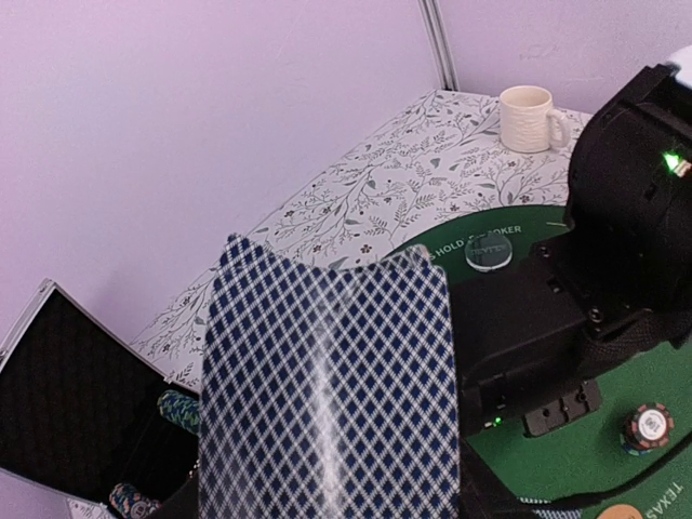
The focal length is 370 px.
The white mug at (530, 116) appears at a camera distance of 20in.
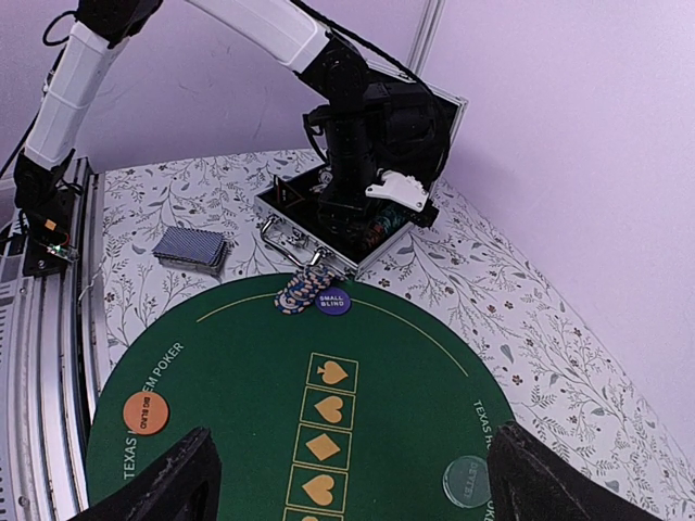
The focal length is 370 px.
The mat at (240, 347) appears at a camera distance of 16in.
